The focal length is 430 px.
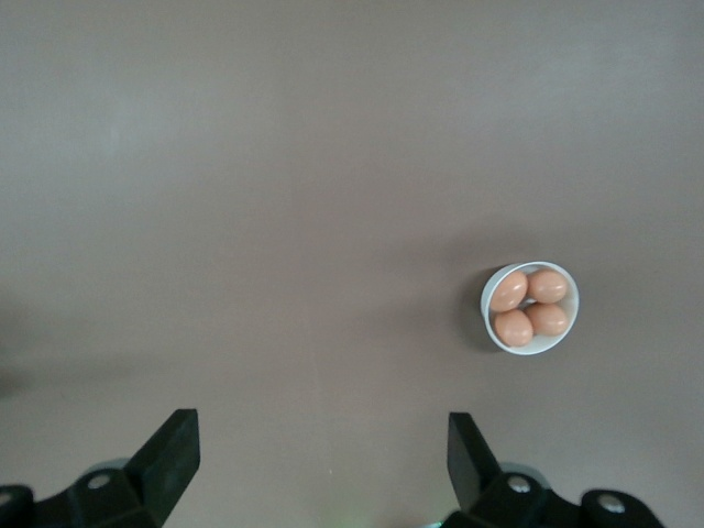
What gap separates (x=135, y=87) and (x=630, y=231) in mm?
628

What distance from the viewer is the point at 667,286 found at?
577 millimetres

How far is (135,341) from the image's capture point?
0.522 meters

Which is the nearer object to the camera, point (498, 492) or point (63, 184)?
point (498, 492)

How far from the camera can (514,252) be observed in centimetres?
54.5

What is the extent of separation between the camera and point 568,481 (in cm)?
62.9

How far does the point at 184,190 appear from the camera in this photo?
490mm

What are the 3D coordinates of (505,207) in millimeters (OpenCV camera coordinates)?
(189, -73, 531)

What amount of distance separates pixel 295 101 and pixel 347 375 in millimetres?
344

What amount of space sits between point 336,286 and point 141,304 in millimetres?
237

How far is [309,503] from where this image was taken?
0.594 m

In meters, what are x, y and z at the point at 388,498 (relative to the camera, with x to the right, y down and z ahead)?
(0.049, 0.334, 0.605)

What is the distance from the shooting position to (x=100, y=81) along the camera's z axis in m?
0.457

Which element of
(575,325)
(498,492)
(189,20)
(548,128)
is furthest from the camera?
(575,325)

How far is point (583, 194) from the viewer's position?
0.537 m

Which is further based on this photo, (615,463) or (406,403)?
(615,463)

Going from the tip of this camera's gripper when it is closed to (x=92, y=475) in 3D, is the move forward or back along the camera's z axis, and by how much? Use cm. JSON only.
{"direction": "back", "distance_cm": 5.8}

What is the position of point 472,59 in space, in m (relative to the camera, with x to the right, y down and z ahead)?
(0.136, -0.238, 0.490)

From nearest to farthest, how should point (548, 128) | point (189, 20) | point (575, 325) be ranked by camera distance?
1. point (189, 20)
2. point (548, 128)
3. point (575, 325)

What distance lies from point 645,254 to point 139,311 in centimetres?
65.6

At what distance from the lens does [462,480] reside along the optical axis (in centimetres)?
12.6

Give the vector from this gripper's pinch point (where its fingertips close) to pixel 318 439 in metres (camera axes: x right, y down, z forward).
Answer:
(-0.038, 0.175, 0.410)

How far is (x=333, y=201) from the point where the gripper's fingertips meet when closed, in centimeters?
37.1

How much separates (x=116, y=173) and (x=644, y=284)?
2.238 feet

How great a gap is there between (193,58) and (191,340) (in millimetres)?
327

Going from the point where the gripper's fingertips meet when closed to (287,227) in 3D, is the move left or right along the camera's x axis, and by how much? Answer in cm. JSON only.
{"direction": "left", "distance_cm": 6.9}
